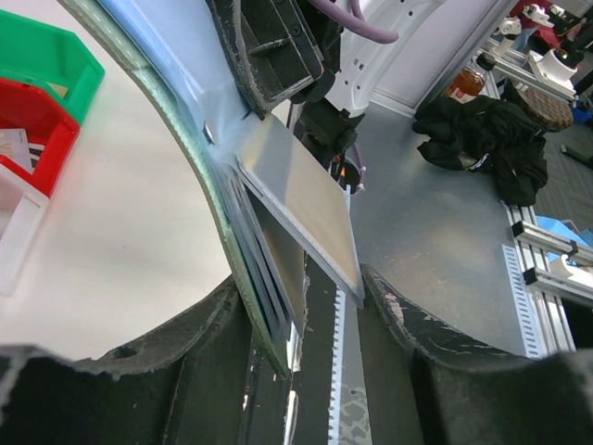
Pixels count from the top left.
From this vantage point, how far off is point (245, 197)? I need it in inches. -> 4.3 in from the camera.
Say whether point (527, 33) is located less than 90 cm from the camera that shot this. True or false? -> false
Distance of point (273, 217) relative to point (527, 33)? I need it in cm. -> They're about 153.7 cm apart.
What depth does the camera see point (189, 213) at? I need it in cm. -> Point (189, 213) sits about 56.1 cm away.
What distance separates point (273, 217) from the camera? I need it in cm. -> Roughly 12.6 cm.
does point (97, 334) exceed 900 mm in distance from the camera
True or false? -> false
